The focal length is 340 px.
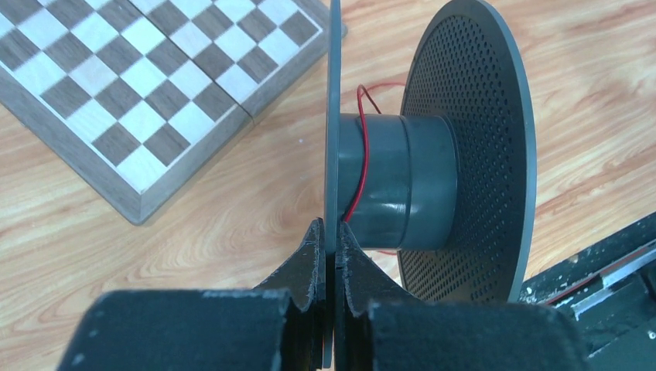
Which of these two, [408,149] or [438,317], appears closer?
[438,317]

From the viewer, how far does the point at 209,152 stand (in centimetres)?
31.0

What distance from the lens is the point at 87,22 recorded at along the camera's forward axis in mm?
309

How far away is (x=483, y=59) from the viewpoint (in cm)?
13.3

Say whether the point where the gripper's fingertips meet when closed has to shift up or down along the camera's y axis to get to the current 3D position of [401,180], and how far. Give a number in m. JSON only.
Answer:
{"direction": "up", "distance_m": 0.021}

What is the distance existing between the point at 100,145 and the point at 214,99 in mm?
107

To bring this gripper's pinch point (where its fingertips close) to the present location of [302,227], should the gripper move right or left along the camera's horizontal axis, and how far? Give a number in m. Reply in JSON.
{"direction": "left", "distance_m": 0.031}

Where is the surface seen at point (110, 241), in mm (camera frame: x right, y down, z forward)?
(-208, 49, 307)

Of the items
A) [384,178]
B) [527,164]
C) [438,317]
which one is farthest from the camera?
[384,178]

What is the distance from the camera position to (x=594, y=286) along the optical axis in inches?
15.13

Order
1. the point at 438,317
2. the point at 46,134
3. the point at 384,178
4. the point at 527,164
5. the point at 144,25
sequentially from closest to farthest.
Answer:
the point at 438,317
the point at 527,164
the point at 384,178
the point at 46,134
the point at 144,25

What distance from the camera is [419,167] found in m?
0.158

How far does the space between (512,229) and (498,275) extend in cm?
1.9

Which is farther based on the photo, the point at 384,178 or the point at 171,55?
the point at 171,55

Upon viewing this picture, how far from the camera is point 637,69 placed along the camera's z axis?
1.465 feet

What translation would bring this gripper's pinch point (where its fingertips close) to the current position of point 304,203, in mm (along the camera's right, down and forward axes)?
(-29, -2, 194)

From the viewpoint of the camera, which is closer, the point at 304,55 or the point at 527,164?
the point at 527,164

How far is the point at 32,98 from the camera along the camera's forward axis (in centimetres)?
29.2

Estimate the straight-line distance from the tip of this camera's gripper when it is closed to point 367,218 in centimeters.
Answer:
2.4

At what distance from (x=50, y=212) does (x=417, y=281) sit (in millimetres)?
328

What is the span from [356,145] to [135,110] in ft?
0.805

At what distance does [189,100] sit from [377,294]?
0.986 feet

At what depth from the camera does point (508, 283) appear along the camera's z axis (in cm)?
11.3

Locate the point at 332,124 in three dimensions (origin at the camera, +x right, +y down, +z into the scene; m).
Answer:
(-0.001, -0.021, 0.108)

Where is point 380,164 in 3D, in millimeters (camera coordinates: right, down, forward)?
(22, -12, 160)

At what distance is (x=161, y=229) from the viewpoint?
0.316 metres

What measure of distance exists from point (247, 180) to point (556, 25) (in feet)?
1.455
